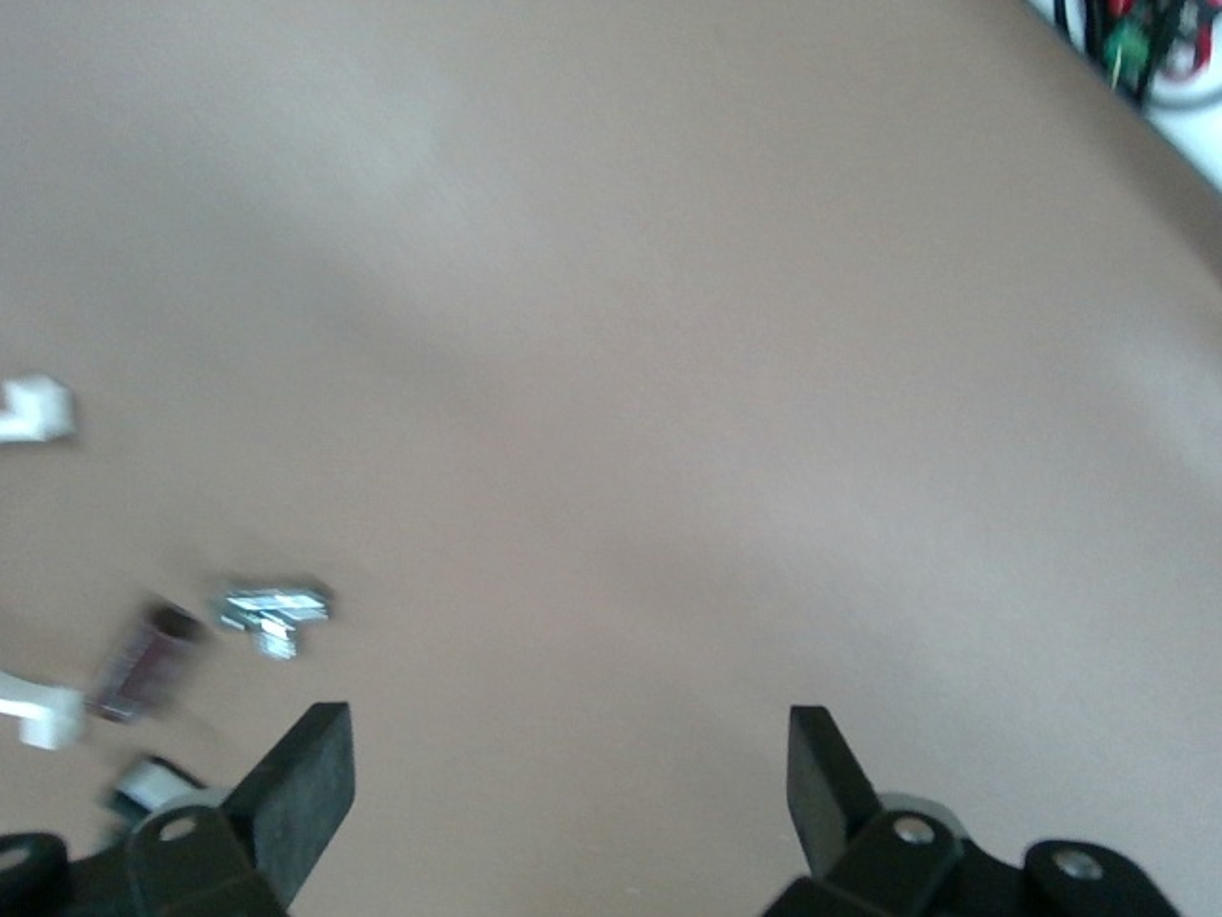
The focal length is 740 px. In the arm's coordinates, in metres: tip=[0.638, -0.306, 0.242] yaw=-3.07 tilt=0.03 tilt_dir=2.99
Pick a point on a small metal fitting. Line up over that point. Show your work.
Small metal fitting: pixel (270, 612)
Where the gripper would land: (586, 536)
Gap right in the picture ≈ -0.174 m
Gap up in the picture ≈ -0.036 m
Picture right, in the arm's axes = (cos(yaw), sin(yaw)) = (cos(-3.07), sin(-3.07)) = (-0.997, -0.072)
Picture up, in the arm's axes = (-sin(yaw), cos(yaw)) = (0.072, -0.997)
Move = gap right × picture right + gap up × picture up = -0.174 × (-0.997, -0.072) + (-0.036) × (0.072, -0.997) = (0.171, 0.048) m
New position = tip + move = (0.638, -0.306) + (0.171, 0.048) = (0.809, -0.258) m
Distance to move = √(0.171² + 0.048²) = 0.178 m
Lined up before moving (within 0.02 m)? 0.178 ≥ 0.02, so no
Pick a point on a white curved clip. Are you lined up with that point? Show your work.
White curved clip: pixel (41, 402)
Where the gripper would land: (586, 536)
Gap right in the picture ≈ -0.288 m
Gap up in the picture ≈ 0.082 m
Picture right, in the arm's axes = (cos(yaw), sin(yaw)) = (cos(-3.07), sin(-3.07)) = (-0.997, -0.072)
Picture up, in the arm's axes = (-sin(yaw), cos(yaw)) = (0.072, -0.997)
Move = gap right × picture right + gap up × picture up = -0.288 × (-0.997, -0.072) + 0.082 × (0.072, -0.997) = (0.293, -0.061) m
New position = tip + move = (0.638, -0.306) + (0.293, -0.061) = (0.931, -0.367) m
Distance to move = √(0.293² + (-0.061)²) = 0.299 m
Lined up (within 0.02 m)? 0.299 ≥ 0.02, so no
